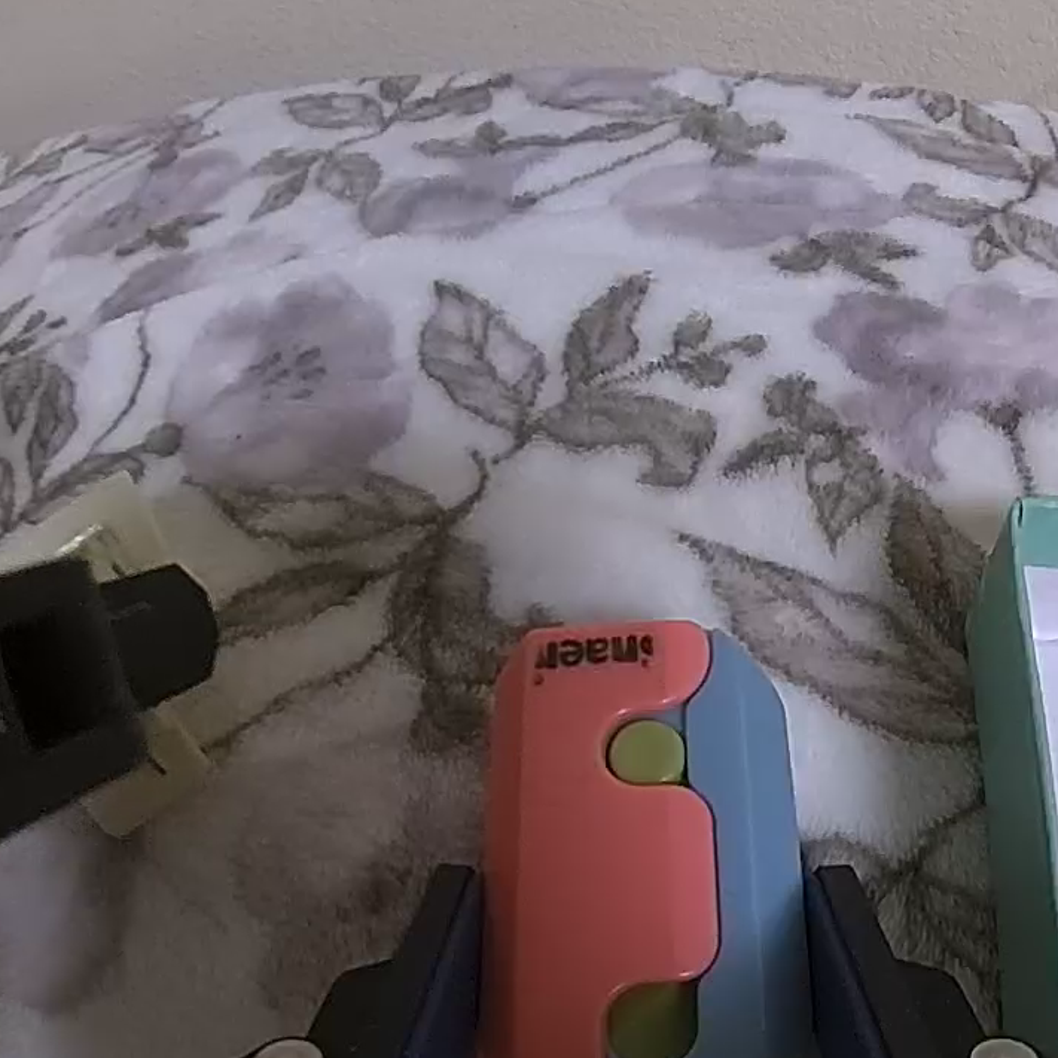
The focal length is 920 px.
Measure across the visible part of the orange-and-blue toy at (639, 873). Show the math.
Physical span ≈ 4.0 cm
Edge pixels: (486, 876), (801, 871)
Span in the image = √((801 − 486)² + (876 − 871)²) = 315 px
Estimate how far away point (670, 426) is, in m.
0.181
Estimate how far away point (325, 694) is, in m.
0.152
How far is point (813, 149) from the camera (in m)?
0.244
